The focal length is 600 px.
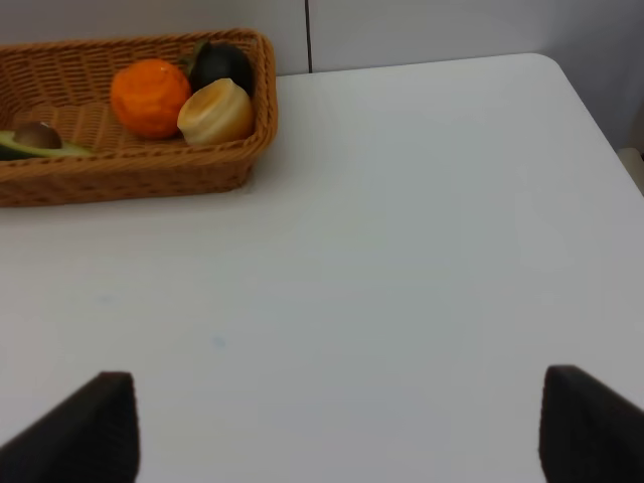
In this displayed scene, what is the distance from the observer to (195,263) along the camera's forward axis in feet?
1.581

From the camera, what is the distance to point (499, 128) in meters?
0.570

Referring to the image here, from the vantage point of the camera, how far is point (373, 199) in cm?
51.8

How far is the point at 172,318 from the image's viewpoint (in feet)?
1.470

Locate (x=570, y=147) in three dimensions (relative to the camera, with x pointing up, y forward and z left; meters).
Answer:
(0.089, 0.548, -0.223)

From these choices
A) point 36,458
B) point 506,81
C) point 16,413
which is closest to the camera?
point 36,458

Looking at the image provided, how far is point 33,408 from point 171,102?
280 mm

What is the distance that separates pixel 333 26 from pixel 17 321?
0.396 meters

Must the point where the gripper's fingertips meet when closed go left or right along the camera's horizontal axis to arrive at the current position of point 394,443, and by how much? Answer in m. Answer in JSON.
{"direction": "right", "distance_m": 0.041}

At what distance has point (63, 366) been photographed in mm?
427

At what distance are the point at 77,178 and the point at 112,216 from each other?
1.72 inches

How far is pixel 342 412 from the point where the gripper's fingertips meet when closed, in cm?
28.2

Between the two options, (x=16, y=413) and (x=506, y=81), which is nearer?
(x=16, y=413)

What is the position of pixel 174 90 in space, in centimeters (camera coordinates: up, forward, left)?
(14.1, 54.9, 13.2)

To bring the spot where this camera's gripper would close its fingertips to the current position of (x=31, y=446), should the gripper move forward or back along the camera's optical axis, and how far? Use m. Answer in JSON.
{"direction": "back", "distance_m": 0.031}

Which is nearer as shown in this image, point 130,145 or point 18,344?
point 18,344

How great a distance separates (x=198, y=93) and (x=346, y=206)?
163 mm

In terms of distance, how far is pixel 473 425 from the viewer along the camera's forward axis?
38.1cm

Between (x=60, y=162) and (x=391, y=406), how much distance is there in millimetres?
313

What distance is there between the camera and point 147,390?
410 millimetres

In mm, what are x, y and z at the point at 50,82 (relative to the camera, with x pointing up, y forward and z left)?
(166, 616, 272)

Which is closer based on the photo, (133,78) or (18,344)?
(18,344)

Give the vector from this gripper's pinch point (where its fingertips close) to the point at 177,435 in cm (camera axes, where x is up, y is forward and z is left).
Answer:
(-8.9, 26.8, 9.6)

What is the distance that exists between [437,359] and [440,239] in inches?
4.32

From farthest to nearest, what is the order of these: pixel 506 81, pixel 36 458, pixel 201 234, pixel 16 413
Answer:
1. pixel 506 81
2. pixel 201 234
3. pixel 16 413
4. pixel 36 458

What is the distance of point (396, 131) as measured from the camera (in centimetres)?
57.6

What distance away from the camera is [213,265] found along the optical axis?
0.479 meters
